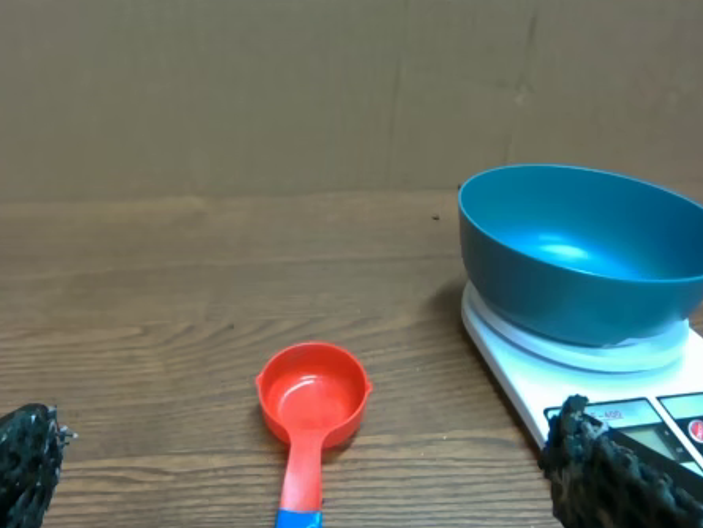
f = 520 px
After turning this image 90 degrees to the left, is the white scale at x=665, y=388 in the top or bottom half? top
If the goal is to get the red button at x=697, y=426 nearer the photo's vertical midline, should I tap its left or right side? right
If this photo were flipped left to right, which half would the blue bowl at x=599, y=256 appear in, right or left? left
Turned a quarter turn clockwise, would the red scoop at x=315, y=386 sit above the red button at x=697, y=426 in the picture? yes
To drag the blue bowl at x=599, y=256 away from the centre of the photo, which way should it be pulled, right or left? right
